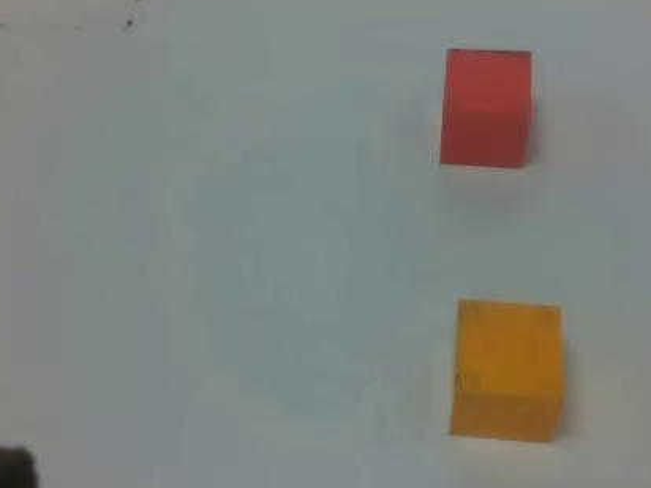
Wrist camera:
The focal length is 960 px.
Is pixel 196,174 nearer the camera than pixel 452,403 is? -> nope
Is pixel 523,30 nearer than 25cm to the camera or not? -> nope
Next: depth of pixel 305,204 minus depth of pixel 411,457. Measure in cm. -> Just about 8.0cm.
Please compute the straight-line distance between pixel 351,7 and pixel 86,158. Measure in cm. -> About 17.5cm.
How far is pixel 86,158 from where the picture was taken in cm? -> Around 47.4cm.
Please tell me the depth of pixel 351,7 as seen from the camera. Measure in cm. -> 54.2cm.
